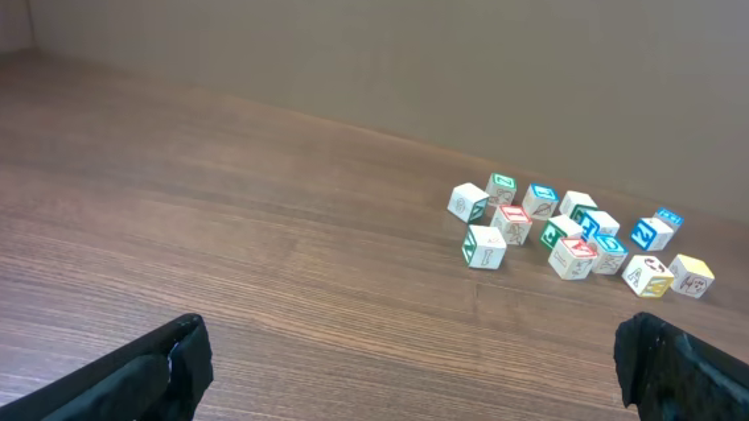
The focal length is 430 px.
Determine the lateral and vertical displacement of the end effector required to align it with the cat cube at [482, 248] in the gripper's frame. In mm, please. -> The sideways and vertical offset from the gripper's axis to the cat cube at [482, 248] is 56 millimeters right and 155 millimeters down.
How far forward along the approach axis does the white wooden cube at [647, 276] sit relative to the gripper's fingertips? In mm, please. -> Still 268 millimeters.
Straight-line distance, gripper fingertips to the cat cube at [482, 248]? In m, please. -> The gap is 0.306 meters.
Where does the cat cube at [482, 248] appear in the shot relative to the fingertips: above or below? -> In the shot, the cat cube at [482, 248] is above the fingertips.
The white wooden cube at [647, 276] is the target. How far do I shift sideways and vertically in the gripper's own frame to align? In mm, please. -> It's 224 millimeters right and 195 millimeters down in the gripper's frame.
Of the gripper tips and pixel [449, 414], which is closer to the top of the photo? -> The gripper tips are nearer the top of the photo than pixel [449, 414].
